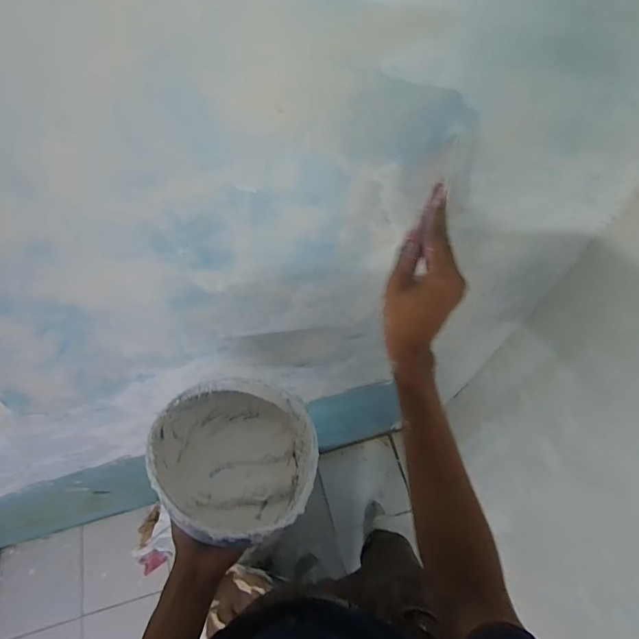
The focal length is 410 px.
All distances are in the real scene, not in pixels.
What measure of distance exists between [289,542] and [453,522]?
128.6cm

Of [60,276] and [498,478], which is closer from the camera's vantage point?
[60,276]

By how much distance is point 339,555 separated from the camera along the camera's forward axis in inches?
58.18

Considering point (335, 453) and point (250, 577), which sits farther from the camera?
point (335, 453)

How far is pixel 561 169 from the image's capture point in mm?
480

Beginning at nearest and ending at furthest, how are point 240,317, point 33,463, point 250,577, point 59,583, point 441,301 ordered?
point 441,301
point 240,317
point 33,463
point 250,577
point 59,583

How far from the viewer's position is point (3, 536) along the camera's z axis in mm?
1451

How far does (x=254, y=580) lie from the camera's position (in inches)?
40.04

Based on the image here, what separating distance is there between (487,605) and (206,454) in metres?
0.346

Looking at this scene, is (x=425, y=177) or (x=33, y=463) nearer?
(x=425, y=177)

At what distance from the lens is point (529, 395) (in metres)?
0.947

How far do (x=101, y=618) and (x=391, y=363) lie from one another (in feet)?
5.891

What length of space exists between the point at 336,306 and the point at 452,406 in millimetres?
781

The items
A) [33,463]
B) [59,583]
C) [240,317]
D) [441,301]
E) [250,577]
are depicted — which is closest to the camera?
[441,301]

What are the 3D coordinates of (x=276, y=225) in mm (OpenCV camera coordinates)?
(-45, -98, 426)

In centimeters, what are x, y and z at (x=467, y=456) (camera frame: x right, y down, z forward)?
(45.0, 41.7, 123.5)

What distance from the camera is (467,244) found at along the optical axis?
0.542 meters

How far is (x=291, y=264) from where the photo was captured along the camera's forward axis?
497 mm

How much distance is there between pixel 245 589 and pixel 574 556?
0.776 m

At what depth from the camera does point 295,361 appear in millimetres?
758

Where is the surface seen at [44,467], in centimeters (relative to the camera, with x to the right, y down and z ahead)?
(-59.0, 31.8, 87.6)

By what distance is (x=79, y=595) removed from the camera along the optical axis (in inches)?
59.49

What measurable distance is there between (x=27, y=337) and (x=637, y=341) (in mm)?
866
